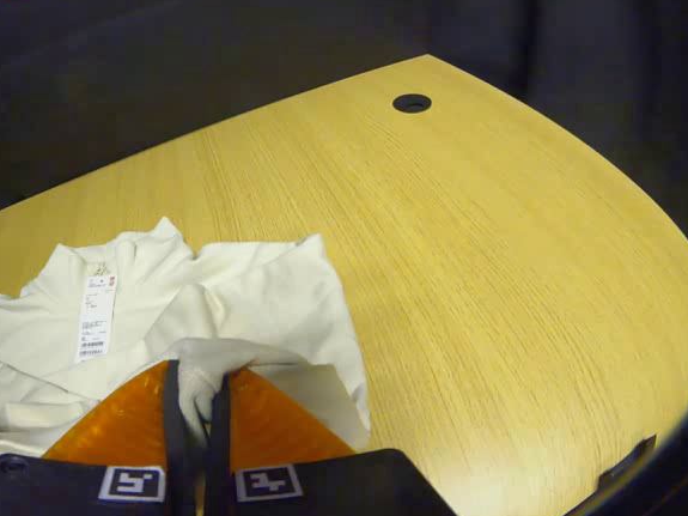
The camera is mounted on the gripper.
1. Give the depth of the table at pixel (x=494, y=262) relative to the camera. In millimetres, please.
328 millimetres
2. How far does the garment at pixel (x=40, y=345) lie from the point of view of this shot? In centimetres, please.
29.3 centimetres
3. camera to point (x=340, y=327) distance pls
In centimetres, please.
29.5 centimetres
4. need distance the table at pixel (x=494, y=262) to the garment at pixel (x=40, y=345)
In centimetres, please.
44.6 centimetres
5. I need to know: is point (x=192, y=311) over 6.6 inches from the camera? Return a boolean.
true
